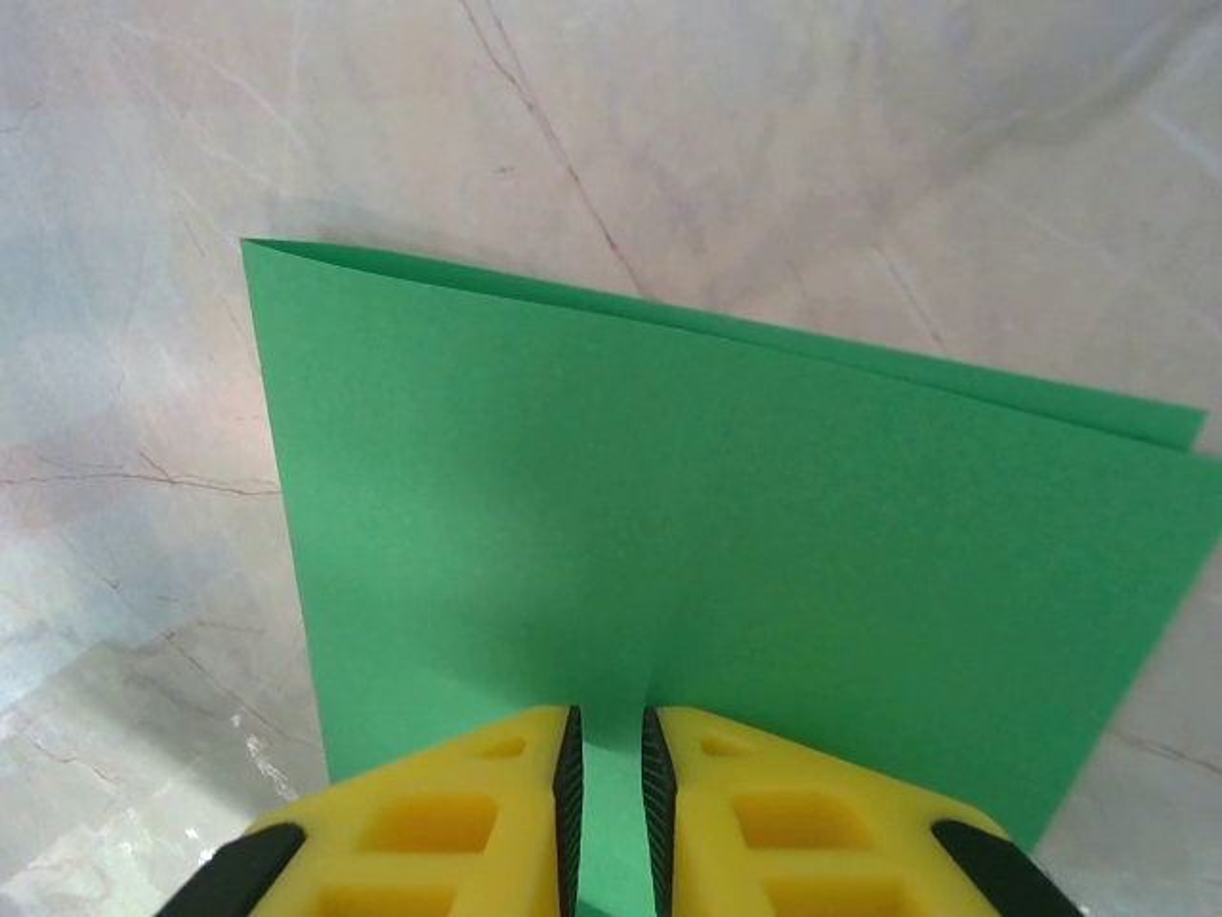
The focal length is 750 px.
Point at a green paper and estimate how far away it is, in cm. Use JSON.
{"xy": [592, 505], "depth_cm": 8.2}
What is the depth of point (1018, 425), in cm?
6.0
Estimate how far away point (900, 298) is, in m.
0.061
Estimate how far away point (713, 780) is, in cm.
6.9
